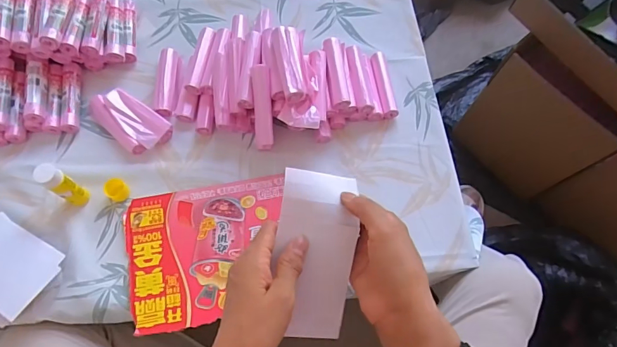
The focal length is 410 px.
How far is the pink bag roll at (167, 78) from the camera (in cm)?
69.9
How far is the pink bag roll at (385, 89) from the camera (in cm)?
72.0
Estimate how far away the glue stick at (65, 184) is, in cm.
58.1
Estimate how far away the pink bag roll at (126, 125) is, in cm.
66.5
